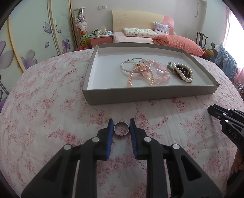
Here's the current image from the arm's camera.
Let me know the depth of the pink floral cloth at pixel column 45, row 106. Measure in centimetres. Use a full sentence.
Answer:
The pink floral cloth at pixel column 45, row 106 has a depth from the camera of 14.4 cm.
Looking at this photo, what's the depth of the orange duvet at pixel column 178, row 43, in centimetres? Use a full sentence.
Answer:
Along the camera's viewing axis, the orange duvet at pixel column 178, row 43 is 87.7 cm out.
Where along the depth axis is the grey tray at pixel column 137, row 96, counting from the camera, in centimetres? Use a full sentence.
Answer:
Looking through the camera, the grey tray at pixel column 137, row 96 is about 14.1 cm away.
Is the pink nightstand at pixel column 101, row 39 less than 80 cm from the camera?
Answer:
no
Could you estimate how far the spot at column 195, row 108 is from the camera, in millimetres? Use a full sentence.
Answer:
The distance from the camera to the spot at column 195, row 108 is 143 mm.
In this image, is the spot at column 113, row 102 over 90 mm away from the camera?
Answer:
yes
